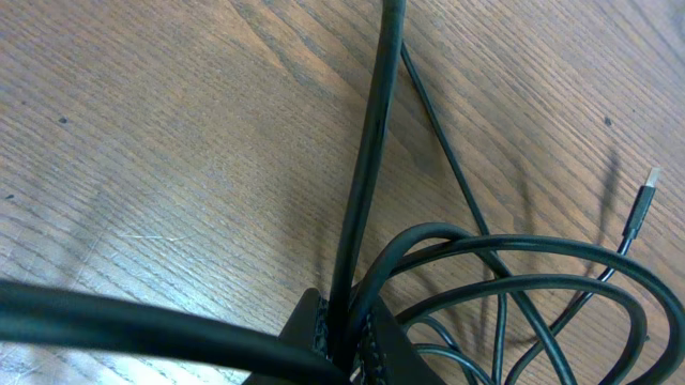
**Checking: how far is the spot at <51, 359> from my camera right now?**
15.3 centimeters.

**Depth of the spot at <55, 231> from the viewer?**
15.9 centimeters.

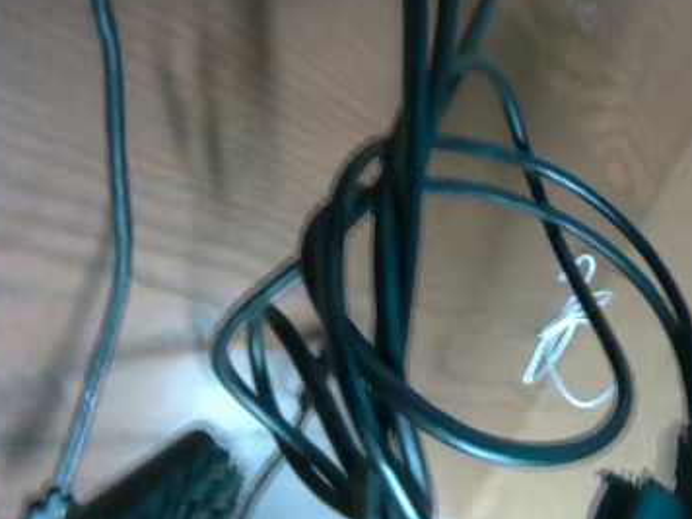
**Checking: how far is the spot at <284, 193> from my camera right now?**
25.9 centimeters.

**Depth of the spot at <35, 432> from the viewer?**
23.3 centimeters.

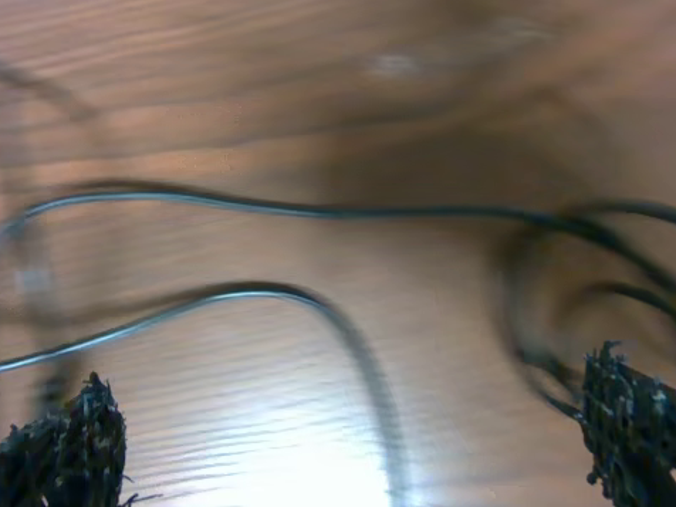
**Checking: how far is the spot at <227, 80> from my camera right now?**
23.5 centimeters.

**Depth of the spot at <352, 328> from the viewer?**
22.2 centimeters.

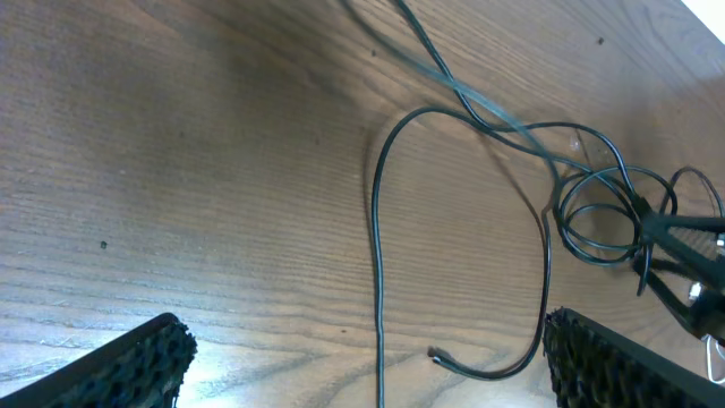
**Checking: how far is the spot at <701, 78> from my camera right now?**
60.8 centimeters.

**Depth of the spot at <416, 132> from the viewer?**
30.3 centimeters.

